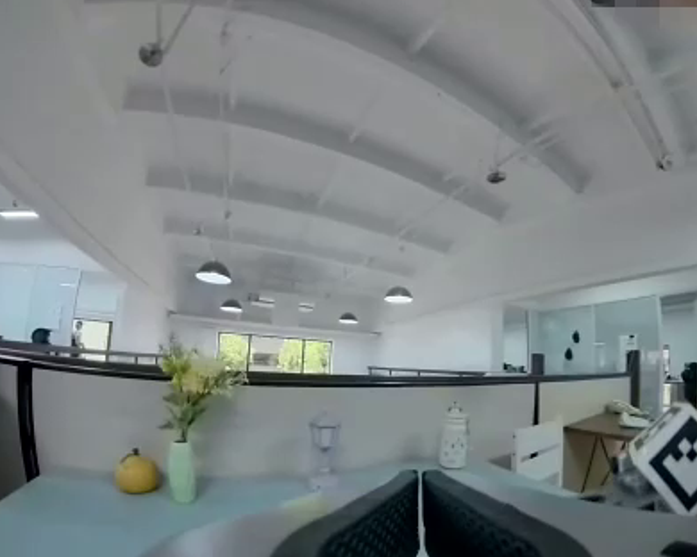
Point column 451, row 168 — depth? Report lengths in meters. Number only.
3.65
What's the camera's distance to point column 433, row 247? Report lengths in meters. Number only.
5.32
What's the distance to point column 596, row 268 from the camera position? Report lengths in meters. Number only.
2.62
